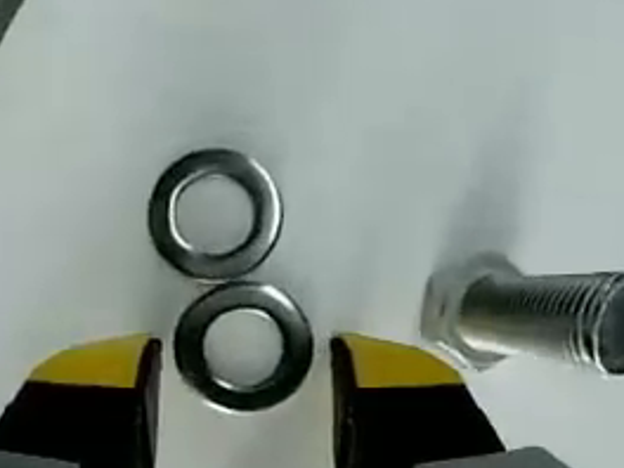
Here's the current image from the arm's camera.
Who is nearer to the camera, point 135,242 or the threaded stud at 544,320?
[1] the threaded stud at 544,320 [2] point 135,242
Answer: 1
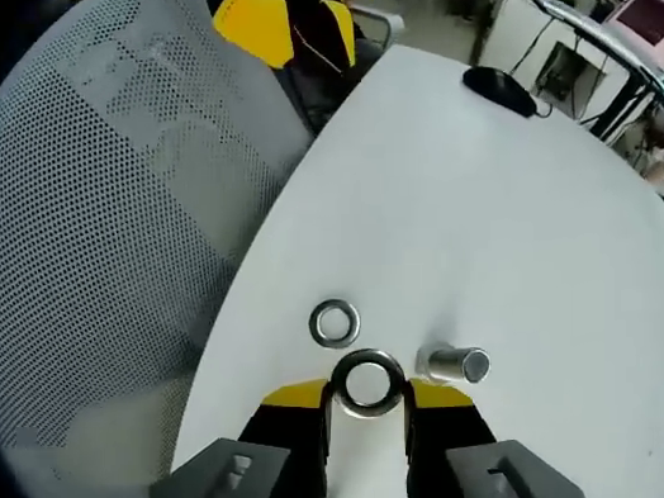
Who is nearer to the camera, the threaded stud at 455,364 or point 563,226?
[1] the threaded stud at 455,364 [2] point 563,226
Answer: 1
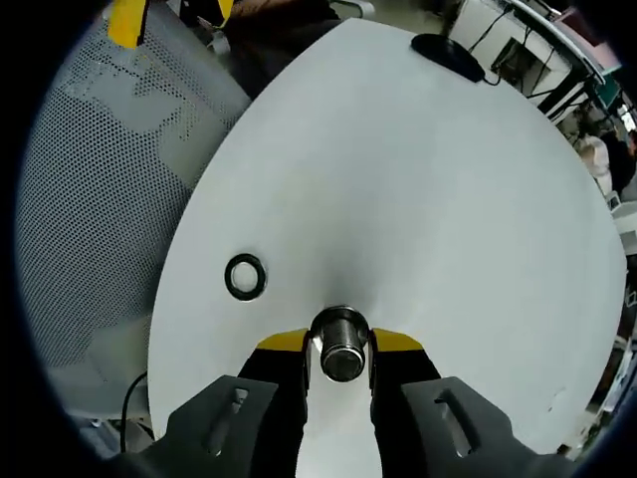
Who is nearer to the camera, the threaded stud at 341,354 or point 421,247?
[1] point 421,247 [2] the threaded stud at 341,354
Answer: 2
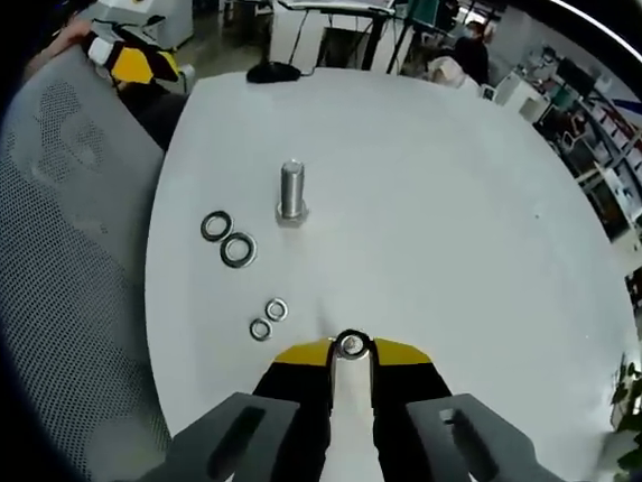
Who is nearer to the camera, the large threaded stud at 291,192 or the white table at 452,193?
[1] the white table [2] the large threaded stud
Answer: 2
